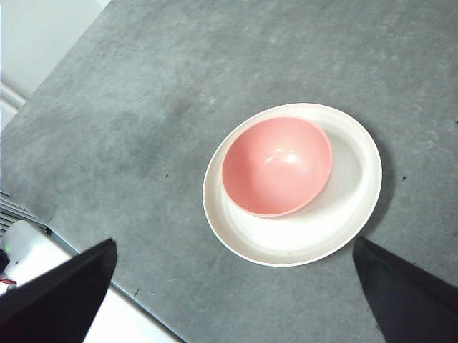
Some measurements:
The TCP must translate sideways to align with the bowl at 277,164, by 5.2 cm right.
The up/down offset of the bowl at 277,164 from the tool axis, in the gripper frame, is 6.5 cm down.
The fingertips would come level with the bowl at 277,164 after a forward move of 26.8 cm.
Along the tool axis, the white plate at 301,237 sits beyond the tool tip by 18.9 cm.
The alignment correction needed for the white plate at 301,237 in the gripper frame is 7.0 cm right and 11.8 cm down.
